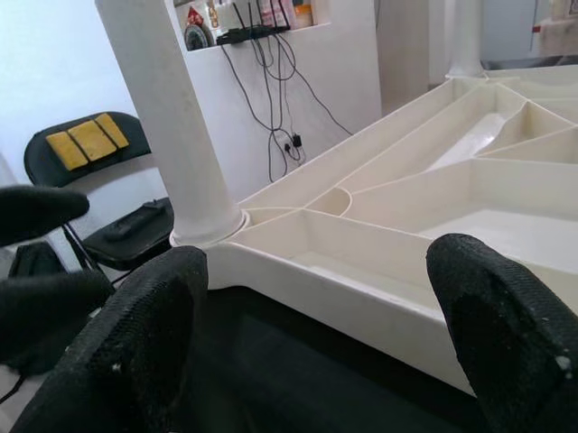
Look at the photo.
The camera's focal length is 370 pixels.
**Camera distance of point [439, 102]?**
About 49.7 cm

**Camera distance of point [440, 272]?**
About 9.5 cm

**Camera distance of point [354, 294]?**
About 17.7 cm

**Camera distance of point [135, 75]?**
About 21.3 cm

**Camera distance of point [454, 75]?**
About 53.0 cm

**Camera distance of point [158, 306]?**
About 7.2 cm

